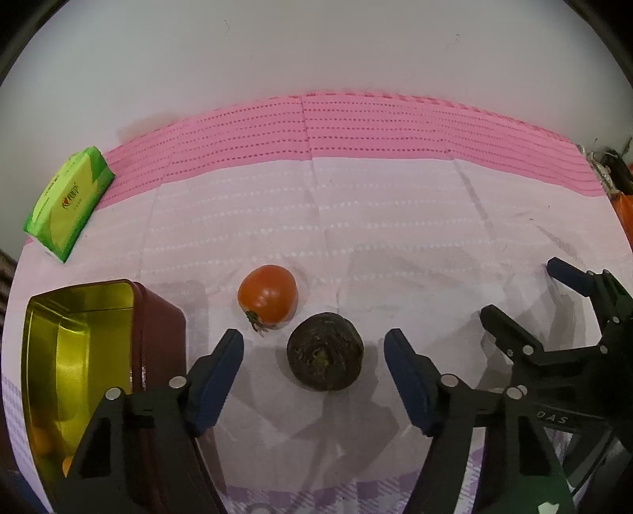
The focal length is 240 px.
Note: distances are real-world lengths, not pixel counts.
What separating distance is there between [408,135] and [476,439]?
27.8 cm

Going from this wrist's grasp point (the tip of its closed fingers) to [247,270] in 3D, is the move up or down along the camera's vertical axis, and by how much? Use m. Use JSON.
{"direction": "up", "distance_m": 0.034}

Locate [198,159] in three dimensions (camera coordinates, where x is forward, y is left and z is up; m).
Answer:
(0.216, 0.121, 0.114)

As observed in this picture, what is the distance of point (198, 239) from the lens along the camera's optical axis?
170 mm

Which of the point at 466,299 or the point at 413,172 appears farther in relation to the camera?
the point at 413,172

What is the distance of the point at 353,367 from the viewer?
108mm

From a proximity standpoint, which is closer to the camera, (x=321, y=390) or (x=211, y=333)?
(x=321, y=390)

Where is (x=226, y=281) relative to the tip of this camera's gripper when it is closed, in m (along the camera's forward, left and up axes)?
(0.024, 0.058, 0.026)

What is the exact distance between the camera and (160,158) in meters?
0.227

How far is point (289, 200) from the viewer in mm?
182

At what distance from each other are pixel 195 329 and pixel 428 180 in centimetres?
21.8

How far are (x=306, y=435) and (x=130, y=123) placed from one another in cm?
43.3

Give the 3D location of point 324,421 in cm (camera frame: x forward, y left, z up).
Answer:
(11.5, -0.5, -8.3)

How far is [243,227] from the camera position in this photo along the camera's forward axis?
173mm

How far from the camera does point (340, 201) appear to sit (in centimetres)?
18.0

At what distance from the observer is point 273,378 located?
0.127 m

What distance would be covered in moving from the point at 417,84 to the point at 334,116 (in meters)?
0.152

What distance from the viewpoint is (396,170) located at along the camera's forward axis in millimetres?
195

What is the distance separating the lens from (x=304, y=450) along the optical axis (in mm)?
107

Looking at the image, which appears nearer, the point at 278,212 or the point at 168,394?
the point at 168,394

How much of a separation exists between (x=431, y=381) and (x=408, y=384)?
0.41 inches

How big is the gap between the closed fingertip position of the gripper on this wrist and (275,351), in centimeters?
2.6

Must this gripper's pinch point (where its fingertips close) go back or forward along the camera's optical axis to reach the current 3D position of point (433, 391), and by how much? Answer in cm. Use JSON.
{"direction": "back", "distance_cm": 6.3}

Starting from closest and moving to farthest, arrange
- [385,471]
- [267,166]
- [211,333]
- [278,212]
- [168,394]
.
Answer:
1. [168,394]
2. [385,471]
3. [211,333]
4. [278,212]
5. [267,166]

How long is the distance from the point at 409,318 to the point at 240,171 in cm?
18.1

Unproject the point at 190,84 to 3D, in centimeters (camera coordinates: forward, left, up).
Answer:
(22.1, 16.5, 24.3)

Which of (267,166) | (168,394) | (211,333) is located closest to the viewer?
(168,394)
